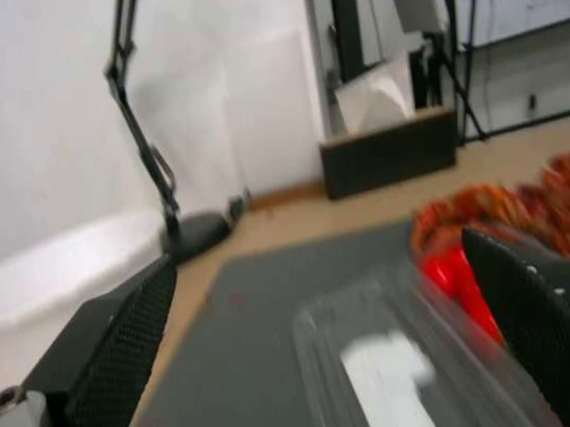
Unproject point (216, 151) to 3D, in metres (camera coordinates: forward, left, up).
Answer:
(0.705, 0.140, 0.094)

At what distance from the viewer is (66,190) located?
2.489 feet

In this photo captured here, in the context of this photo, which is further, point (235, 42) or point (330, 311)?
point (235, 42)

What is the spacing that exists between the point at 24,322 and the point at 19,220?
68.1 cm

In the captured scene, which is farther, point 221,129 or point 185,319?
point 221,129

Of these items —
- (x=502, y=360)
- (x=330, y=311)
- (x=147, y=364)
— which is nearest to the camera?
(x=147, y=364)

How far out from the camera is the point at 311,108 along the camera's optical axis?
2.077ft

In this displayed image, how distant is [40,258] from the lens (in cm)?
42.4

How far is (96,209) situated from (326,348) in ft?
2.240

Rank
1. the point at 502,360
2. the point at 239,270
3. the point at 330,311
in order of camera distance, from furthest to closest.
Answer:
the point at 239,270 → the point at 330,311 → the point at 502,360

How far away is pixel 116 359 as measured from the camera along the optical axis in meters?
0.083

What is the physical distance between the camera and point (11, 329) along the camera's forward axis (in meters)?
0.250

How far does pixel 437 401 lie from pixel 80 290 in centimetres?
26.6

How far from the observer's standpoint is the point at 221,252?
1.799 ft

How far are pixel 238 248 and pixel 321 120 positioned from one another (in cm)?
24.4

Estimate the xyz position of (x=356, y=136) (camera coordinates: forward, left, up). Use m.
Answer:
(0.553, -0.115, 0.093)

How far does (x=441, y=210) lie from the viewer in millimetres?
338

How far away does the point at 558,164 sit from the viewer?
35.2 cm

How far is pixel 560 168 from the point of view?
343 mm

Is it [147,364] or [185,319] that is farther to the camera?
[185,319]

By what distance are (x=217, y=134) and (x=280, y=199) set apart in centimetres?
16.4

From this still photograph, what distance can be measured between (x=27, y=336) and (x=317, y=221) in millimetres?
376

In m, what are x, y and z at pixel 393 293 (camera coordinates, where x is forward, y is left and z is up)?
(0.273, -0.087, -0.048)
